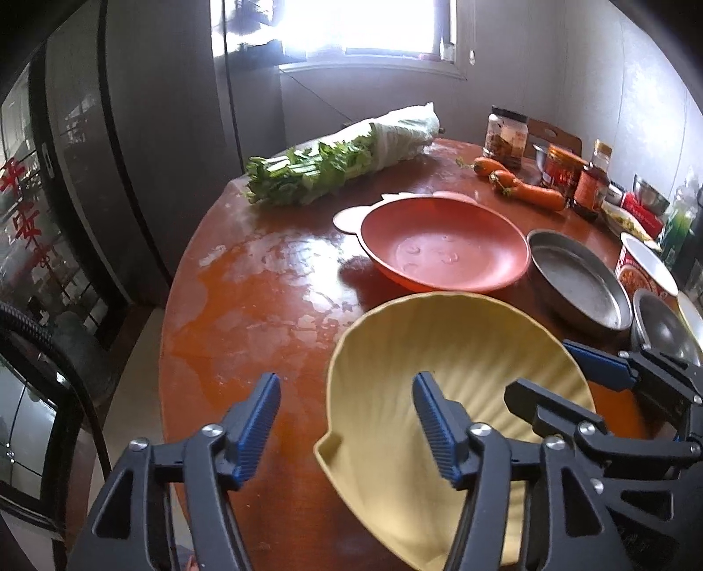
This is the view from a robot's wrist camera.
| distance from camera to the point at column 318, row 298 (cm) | 19 |
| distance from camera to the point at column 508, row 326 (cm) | 14 |
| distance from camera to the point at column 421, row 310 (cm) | 15 |
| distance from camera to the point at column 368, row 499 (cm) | 9 |
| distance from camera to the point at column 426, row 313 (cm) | 15 |
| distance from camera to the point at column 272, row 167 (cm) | 27 |
